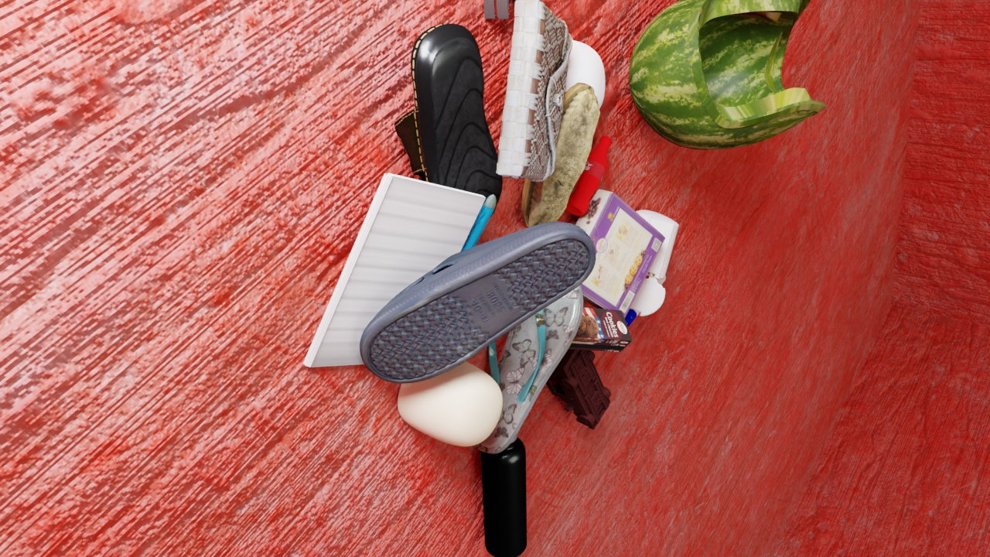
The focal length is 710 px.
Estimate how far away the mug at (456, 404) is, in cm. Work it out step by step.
Edges: (397, 403), (503, 403)
Actual size parallel to the image plane ≈ 12.4 cm
Size in the image = 503 − 397 = 106 px
Depth = focal length × actual size ÷ size in the image = 710 × 12.4 ÷ 106 = 83.1 cm
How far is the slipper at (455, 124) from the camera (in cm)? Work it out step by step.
Edges: (444, 24), (474, 193)
Actual size parallel to the image plane ≈ 17.9 cm
Size in the image = √((474 − 444)² + (193 − 24)²) = 172 px
Depth = focal length × actual size ÷ size in the image = 710 × 17.9 ÷ 172 = 73.9 cm
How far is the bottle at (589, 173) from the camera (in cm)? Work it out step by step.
Edges: (609, 137), (573, 215)
Actual size parallel to the image plane ≈ 11.9 cm
Size in the image = √((609 − 573)² + (215 − 137)²) = 86 px
Depth = focal length × actual size ÷ size in the image = 710 × 11.9 ÷ 86 = 98.2 cm
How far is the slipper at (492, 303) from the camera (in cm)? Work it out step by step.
Edges: (367, 368), (580, 228)
Actual size parallel to the image plane ≈ 26.4 cm
Size in the image = √((580 − 367)² + (368 − 228)²) = 255 px
Depth = focal length × actual size ÷ size in the image = 710 × 26.4 ÷ 255 = 73.5 cm
